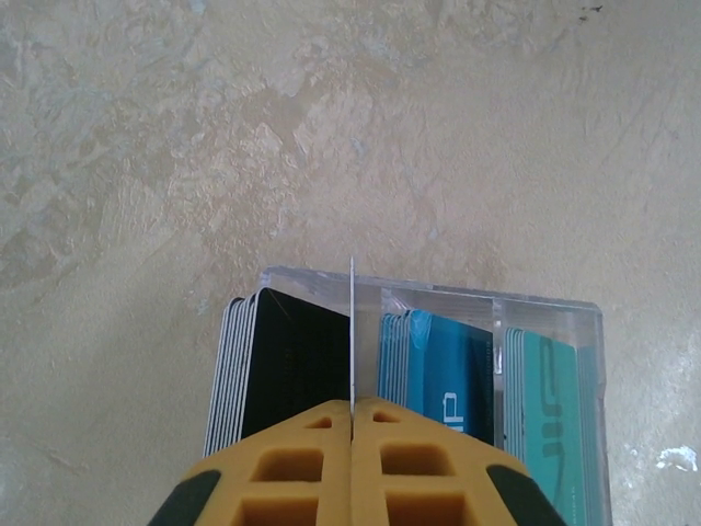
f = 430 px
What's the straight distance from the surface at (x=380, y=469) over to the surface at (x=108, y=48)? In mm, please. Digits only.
237
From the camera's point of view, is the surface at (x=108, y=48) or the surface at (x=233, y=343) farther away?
surface at (x=108, y=48)
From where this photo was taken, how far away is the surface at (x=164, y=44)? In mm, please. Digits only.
212
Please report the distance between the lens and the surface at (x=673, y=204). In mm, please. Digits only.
185
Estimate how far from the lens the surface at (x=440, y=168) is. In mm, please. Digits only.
191
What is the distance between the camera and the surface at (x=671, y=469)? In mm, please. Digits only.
158
